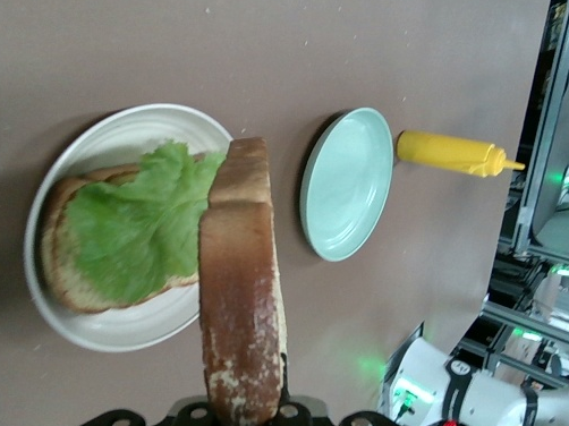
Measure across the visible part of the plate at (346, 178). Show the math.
True size ≈ 20.0 cm
Opposite edges: (327, 260), (364, 108)
Size in pixels = √((364 − 327)² + (260 − 108)²) = 156 px
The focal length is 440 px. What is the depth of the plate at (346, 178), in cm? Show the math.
Distance = focal length × true size ÷ size in pixels = 440 × 20.0 ÷ 156 = 56.4 cm
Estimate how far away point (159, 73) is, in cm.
34.4
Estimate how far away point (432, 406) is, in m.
0.92
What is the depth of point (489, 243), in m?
1.41
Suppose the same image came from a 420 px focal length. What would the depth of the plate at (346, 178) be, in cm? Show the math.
Distance = focal length × true size ÷ size in pixels = 420 × 20.0 ÷ 156 = 53.8 cm
